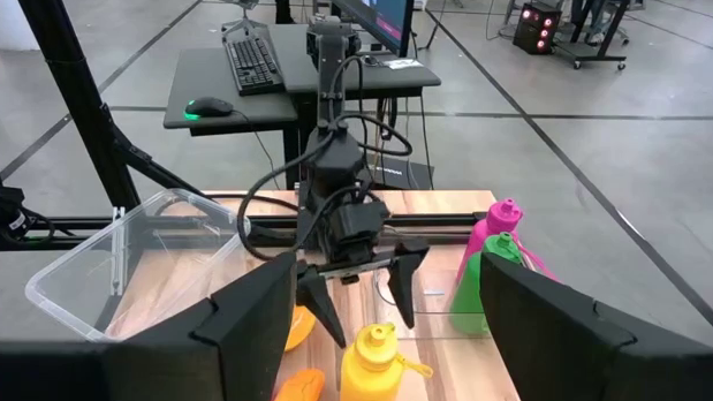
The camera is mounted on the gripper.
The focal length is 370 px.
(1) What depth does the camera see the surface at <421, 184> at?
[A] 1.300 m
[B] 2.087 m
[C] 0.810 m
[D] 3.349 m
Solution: [B]
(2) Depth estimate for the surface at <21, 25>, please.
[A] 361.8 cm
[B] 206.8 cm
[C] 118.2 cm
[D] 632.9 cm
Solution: [A]
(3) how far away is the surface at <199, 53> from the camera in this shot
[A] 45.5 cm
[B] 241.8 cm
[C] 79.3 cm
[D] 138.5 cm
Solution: [D]
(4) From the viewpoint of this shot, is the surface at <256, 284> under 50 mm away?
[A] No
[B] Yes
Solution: [A]
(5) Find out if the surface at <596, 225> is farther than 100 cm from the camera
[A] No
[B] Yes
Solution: [B]
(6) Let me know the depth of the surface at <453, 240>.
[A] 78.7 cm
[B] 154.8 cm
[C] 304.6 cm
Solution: [A]
